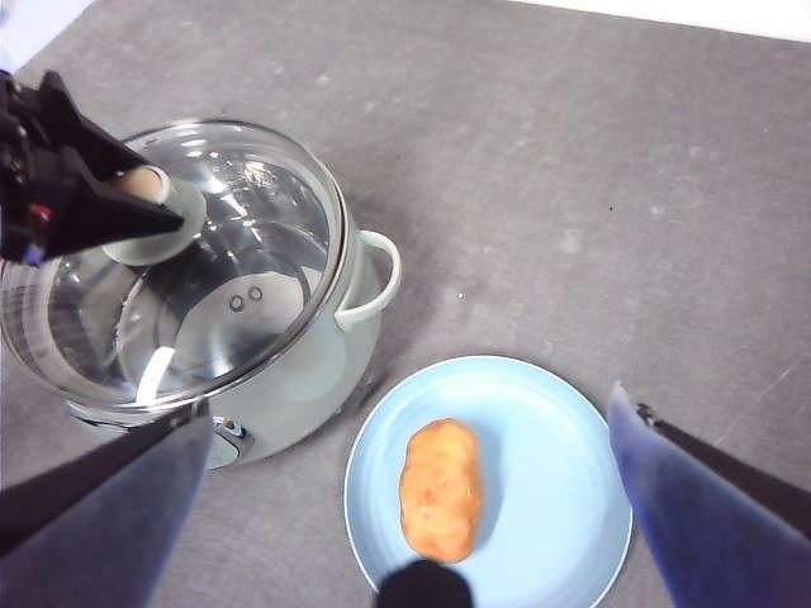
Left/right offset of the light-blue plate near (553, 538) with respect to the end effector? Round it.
The TCP must translate sideways to align with the light-blue plate near (553, 538), by 2 centimetres to the right.
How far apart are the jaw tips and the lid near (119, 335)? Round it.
The lid near (119, 335) sits 40 centimetres from the gripper's fingertips.
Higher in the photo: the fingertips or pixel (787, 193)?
Pixel (787, 193) is higher in the photo.
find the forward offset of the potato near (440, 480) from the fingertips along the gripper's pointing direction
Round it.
Along the gripper's pointing direction, the potato near (440, 480) lies ahead of the fingertips by 19 centimetres.
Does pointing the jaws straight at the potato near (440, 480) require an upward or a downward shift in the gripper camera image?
To point right at the potato near (440, 480), the image-frame shift for the gripper is down.
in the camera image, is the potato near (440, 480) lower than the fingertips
Yes.
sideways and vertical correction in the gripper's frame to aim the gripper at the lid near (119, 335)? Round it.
The sideways and vertical offset from the gripper's axis to the lid near (119, 335) is 23 centimetres to the left and 12 centimetres down.
